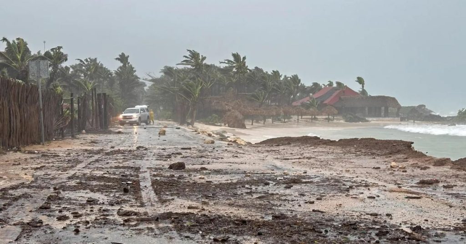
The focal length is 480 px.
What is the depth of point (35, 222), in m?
5.67
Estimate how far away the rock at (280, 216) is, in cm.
615.2
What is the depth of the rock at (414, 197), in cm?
761.3
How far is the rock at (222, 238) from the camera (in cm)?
508.6
